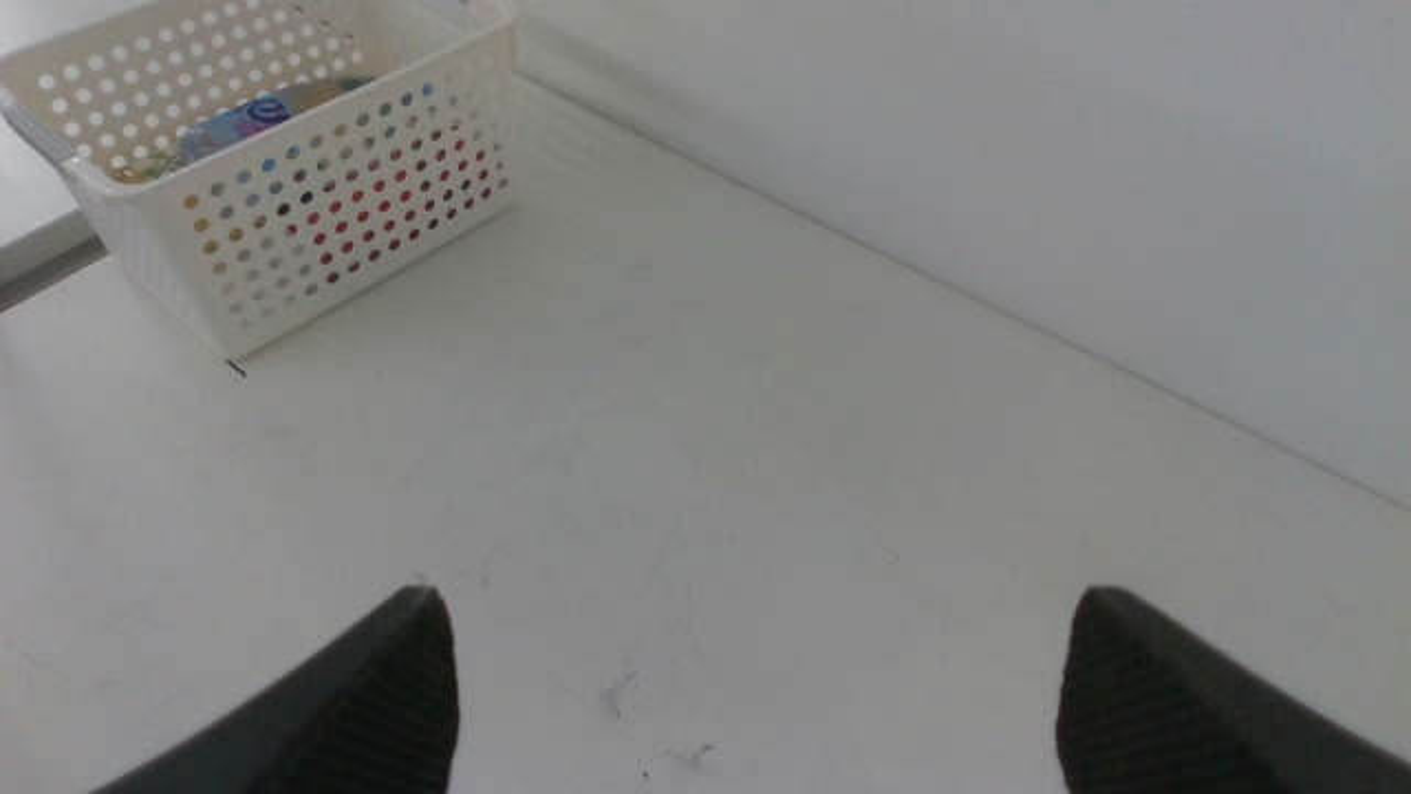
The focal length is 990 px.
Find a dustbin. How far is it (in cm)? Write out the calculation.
Pixel: (331, 188)
Opposite edges: (65, 180), (514, 180)
Size in pixels = 514 - 65 = 449 px
Actual size ≈ 28.5 cm
Distance = focal length × actual size / size in pixels = 990 × 28.5 / 449 = 62.8 cm
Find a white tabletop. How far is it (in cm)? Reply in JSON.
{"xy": [728, 462], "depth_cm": 57.8}
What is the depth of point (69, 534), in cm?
52.8
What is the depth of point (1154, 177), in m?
0.549
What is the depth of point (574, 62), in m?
0.798
